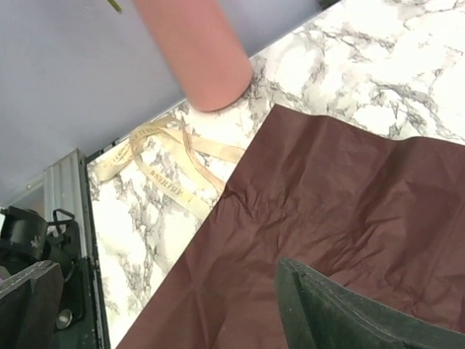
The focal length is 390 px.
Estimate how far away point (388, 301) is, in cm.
38.7
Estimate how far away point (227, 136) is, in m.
0.62
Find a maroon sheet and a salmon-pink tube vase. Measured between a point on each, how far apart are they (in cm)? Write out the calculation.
Maroon sheet: pixel (392, 218), depth: about 42.1 cm
Salmon-pink tube vase: pixel (193, 34), depth: about 55.1 cm
Gap in the image plane: about 34.1 cm
Depth gap = 55.1 - 42.1 = 13.0 cm
Total distance = sqrt(gap in the image plane^2 + depth gap^2) = sqrt(34.1^2 + 13.0^2) = 36.5 cm
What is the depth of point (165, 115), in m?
0.73
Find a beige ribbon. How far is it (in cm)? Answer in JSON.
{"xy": [182, 144], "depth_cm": 66.1}
